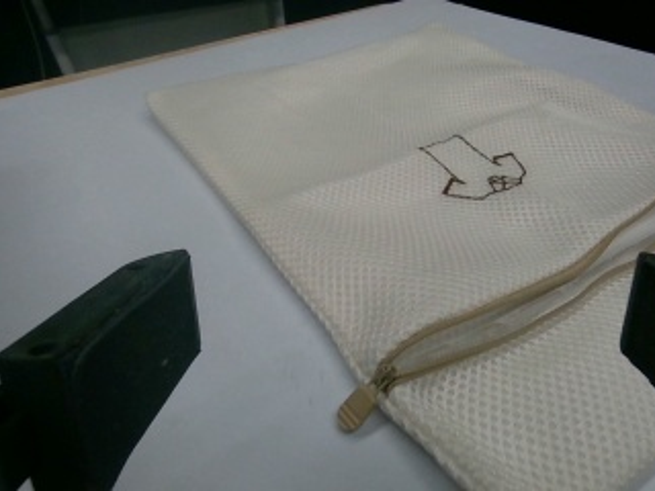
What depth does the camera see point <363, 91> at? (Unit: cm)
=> 36.1 cm
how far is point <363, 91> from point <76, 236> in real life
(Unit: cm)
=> 23.1 cm
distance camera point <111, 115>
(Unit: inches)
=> 14.1 in
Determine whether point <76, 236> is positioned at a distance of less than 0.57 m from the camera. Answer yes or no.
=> yes
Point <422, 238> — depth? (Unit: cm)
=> 22.3 cm
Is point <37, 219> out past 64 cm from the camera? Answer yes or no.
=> no
